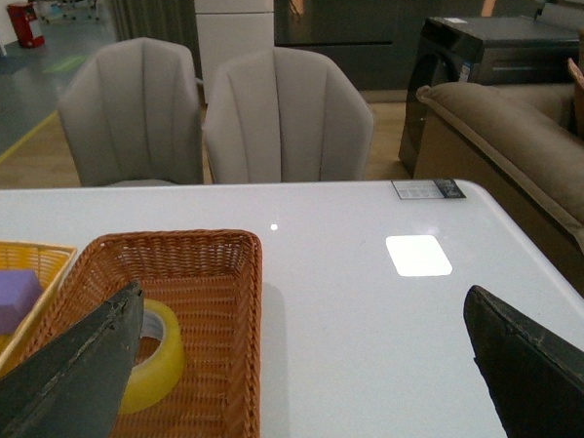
**Question:** Robot, is the tape under 8.8 inches from your finger tips? Return a boolean.
**Answer:** False

